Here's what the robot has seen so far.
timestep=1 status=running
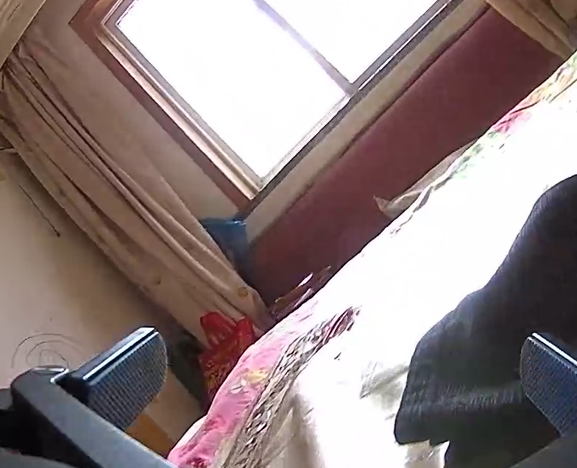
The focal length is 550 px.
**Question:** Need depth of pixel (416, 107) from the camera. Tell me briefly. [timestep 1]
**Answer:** Pixel (416, 107) has a depth from the camera of 7.1 feet.

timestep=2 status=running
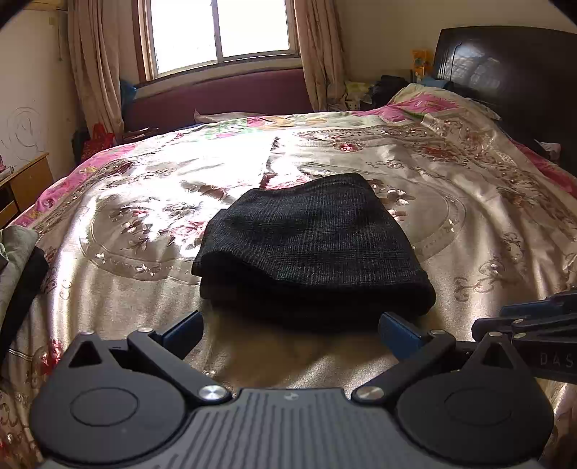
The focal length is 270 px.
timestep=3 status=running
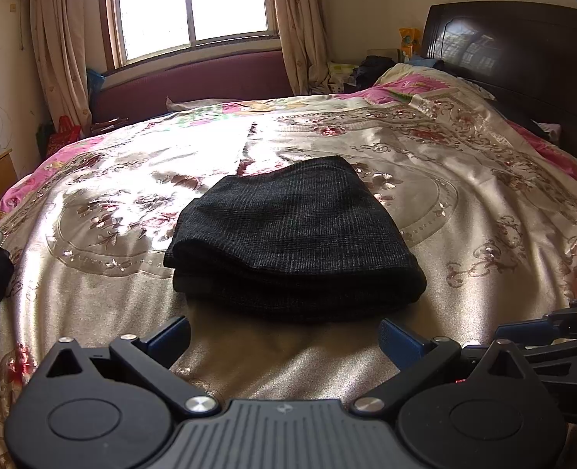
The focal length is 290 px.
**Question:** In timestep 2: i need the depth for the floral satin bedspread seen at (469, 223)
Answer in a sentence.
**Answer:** The depth of the floral satin bedspread seen at (469, 223) is 1.1 feet.

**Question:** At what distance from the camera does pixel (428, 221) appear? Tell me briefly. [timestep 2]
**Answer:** The z-distance from the camera to pixel (428, 221) is 1.2 feet.

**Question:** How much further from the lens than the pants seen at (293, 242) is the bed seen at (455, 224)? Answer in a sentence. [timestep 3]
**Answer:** With the pants seen at (293, 242) set to zero depth, the bed seen at (455, 224) sits at 0.2 feet.

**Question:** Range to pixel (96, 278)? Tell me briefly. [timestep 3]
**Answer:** The camera sees pixel (96, 278) at a depth of 0.9 feet.

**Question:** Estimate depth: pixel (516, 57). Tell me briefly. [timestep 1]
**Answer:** Pixel (516, 57) appears at a camera distance of 6.5 feet.

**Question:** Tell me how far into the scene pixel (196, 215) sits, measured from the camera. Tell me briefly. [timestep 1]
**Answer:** The depth of pixel (196, 215) is 8.6 feet.

